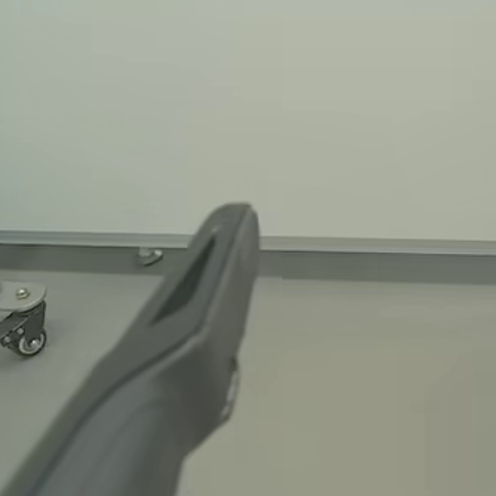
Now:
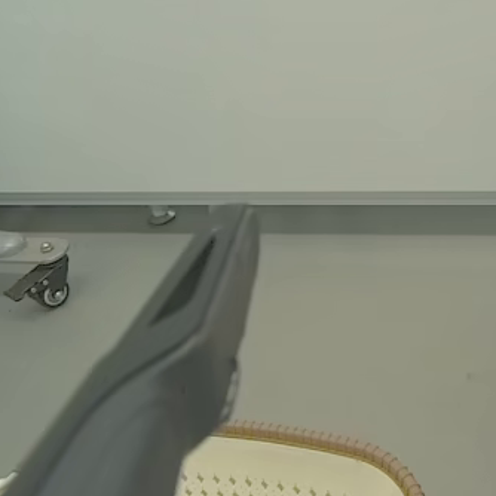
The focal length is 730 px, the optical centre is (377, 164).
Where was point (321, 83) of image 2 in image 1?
[313, 125]
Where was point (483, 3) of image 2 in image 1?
[485, 46]
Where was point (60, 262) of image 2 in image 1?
[36, 309]
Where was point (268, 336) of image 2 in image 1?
[251, 394]
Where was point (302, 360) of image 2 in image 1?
[286, 423]
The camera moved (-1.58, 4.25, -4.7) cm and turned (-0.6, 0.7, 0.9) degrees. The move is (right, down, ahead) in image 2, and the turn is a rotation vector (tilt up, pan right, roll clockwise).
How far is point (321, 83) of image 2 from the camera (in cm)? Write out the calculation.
In image 1: (313, 125)
Lens distortion: small
With the camera's turn undone = (313, 125) rotated by (0.6, -0.7, -0.9) degrees = (303, 118)
Shift in y = 118 - 83 = 35 px
Pixels from centre = 118 - 164 = -46 px
Depth = (focal length * move down - pixels from centre * move ahead) / shift = (730 * 4.25 - (-46) * (-4.7)) / 35 = (3102.5 - 216.2) / 35 = 2886.3 / 35 = 82.5 cm
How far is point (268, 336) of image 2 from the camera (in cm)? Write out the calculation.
In image 1: (251, 394)
Lens distortion: small
With the camera's turn undone = (251, 394) rotated by (0.6, -0.7, -0.9) degrees = (246, 388)
Shift in y = 388 - 336 = 52 px
Pixels from centre = 388 - 164 = 224 px
Depth = (focal length * move down - pixels from centre * move ahead) / shift = (730 * 4.25 - 224 * (-4.7)) / 52 = (3102.5 - (-1052.8)) / 52 = 4155.3 / 52 = 79.9 cm
